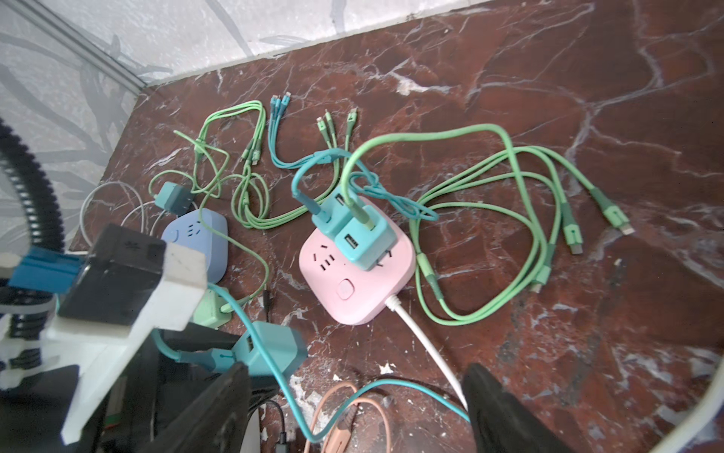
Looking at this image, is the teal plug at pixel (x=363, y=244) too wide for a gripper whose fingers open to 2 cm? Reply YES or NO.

YES

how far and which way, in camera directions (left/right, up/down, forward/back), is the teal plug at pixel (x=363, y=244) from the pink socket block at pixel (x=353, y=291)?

Right: 0.7 cm, up: 4.2 cm, back: 4.0 cm

